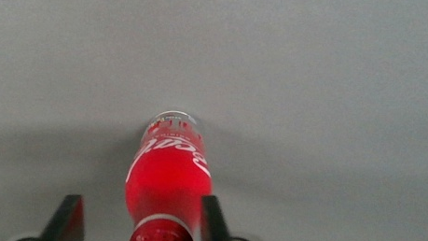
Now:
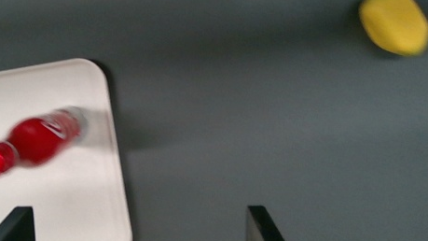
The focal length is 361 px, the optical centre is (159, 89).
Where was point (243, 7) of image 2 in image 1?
out of view
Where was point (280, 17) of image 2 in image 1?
out of view
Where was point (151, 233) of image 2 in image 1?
out of view
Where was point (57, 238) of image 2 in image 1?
out of view
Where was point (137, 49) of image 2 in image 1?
out of view
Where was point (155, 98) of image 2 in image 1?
out of view
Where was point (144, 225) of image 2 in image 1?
out of view
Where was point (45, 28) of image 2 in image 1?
out of view
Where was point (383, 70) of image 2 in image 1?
out of view
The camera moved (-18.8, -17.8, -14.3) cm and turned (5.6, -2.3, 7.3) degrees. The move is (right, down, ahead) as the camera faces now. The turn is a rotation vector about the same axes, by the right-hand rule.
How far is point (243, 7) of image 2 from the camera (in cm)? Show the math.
Match in image 1: out of view, so can't triangulate
Estimated depth ≈ 44.8 cm
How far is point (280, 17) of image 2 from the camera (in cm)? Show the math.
Match in image 1: out of view, so can't triangulate
Estimated depth ≈ 44.5 cm
